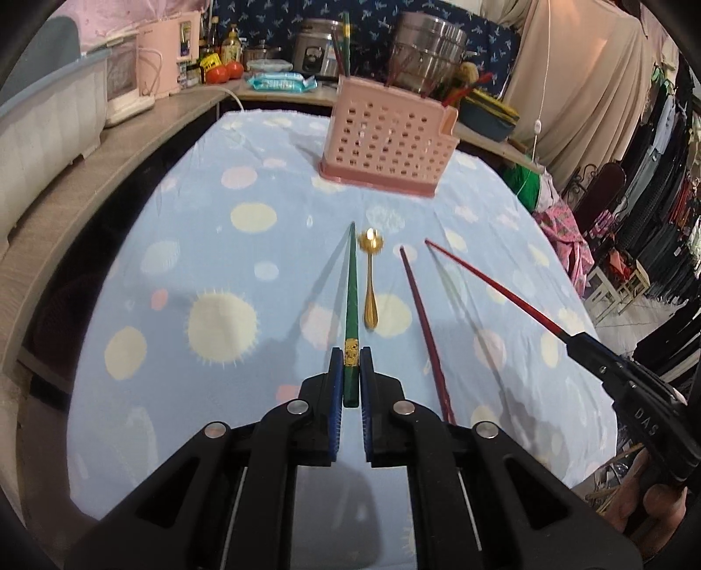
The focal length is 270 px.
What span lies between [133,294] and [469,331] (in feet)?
1.089

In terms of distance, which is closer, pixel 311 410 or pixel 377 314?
pixel 311 410

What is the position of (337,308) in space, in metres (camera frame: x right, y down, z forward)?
(-0.012, 0.021, 0.237)

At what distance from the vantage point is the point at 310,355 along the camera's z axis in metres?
0.204

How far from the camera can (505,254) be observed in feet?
1.165

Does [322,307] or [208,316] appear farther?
[322,307]

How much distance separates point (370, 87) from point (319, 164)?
0.149 meters

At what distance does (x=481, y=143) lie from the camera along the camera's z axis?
0.709 metres

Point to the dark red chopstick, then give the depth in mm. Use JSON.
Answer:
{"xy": [423, 316], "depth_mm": 251}

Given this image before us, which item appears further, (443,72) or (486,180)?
(443,72)

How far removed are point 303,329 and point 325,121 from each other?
0.501 meters

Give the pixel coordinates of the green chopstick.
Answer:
(351, 303)

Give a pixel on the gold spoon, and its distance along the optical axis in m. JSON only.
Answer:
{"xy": [371, 285], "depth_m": 0.261}

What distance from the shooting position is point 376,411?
75mm

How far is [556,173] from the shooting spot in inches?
42.04

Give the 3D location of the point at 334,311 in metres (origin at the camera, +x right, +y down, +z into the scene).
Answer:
(-0.014, 0.024, 0.234)

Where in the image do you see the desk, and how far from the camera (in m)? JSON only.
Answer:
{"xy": [175, 246], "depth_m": 0.234}

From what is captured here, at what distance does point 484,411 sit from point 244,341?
0.215m

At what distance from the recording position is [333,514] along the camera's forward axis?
0.132m

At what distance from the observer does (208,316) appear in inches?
7.89

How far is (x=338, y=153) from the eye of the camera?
330 millimetres
